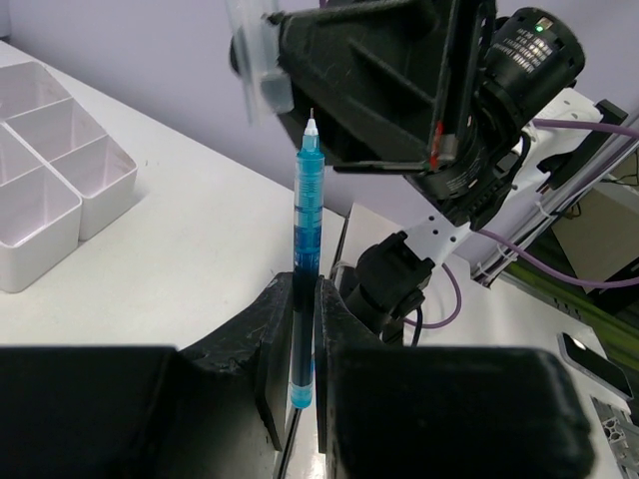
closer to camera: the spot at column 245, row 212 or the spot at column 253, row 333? Should be the spot at column 253, row 333.
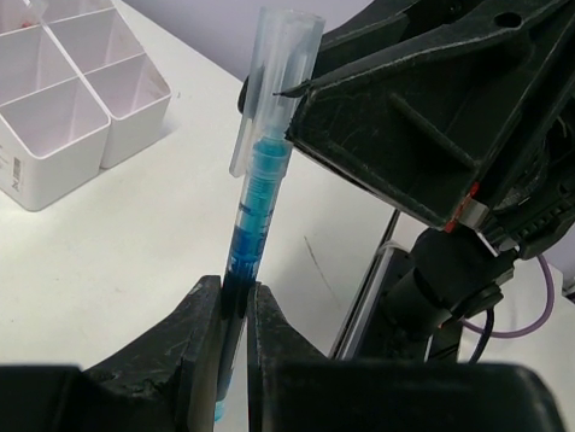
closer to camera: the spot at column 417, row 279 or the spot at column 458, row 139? Should be the spot at column 458, row 139.
